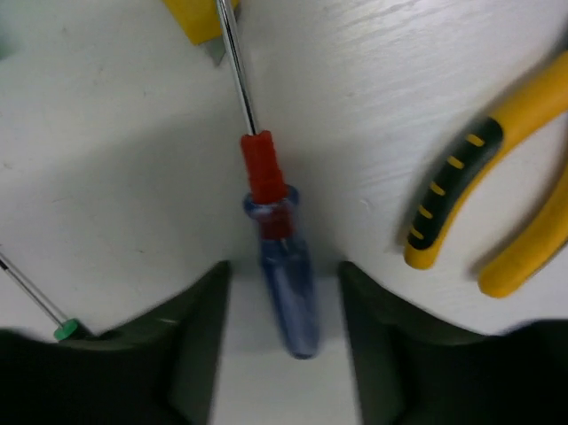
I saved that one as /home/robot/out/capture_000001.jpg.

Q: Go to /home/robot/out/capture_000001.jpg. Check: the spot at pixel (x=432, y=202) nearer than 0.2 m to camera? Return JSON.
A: {"answer": true}
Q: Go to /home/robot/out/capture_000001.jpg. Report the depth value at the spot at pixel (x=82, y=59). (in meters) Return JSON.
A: {"answer_m": 0.11}
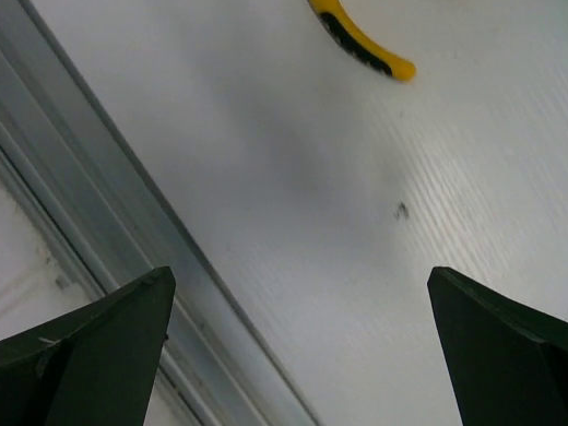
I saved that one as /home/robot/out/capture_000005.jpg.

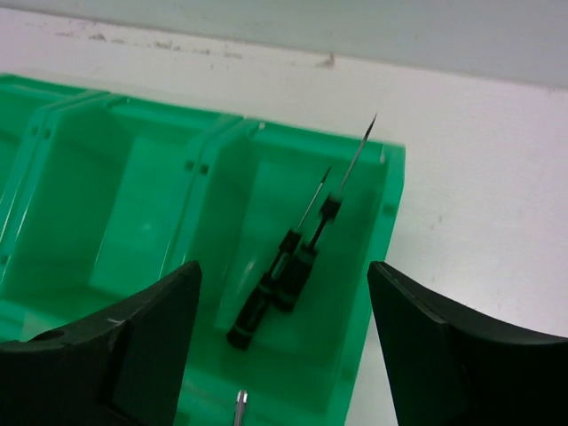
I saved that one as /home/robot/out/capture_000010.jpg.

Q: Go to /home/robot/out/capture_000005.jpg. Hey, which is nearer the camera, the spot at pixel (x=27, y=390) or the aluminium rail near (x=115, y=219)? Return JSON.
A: {"answer": "spot at pixel (x=27, y=390)"}
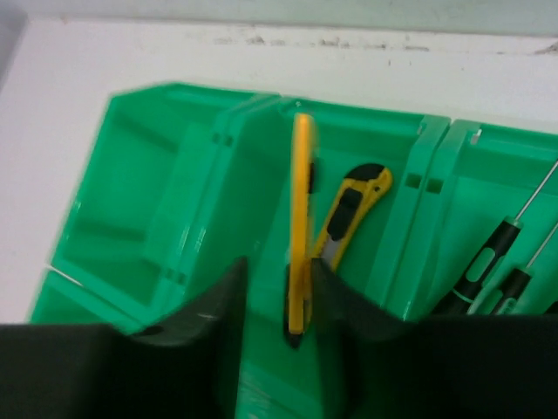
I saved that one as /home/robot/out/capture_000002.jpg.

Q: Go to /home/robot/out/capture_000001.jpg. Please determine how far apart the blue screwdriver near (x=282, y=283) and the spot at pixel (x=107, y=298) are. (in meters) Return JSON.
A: {"answer_m": 0.09}
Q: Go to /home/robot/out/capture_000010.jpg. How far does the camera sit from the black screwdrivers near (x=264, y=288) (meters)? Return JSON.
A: {"answer_m": 0.25}
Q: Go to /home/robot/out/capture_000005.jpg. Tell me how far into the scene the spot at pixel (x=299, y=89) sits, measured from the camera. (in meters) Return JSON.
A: {"answer_m": 0.24}
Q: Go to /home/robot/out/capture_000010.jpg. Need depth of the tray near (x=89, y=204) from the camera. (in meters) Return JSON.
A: {"answer_m": 0.28}
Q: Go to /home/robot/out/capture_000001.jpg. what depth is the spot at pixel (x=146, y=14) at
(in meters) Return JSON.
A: {"answer_m": 0.11}
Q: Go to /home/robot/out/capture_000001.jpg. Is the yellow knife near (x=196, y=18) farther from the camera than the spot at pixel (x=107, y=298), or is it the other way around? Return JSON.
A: {"answer": "spot at pixel (x=107, y=298)"}
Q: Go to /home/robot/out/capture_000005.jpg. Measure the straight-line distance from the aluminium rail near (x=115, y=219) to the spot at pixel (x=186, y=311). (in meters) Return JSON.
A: {"answer_m": 0.07}
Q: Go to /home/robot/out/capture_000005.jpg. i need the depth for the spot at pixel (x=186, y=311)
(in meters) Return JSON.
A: {"answer_m": 0.28}
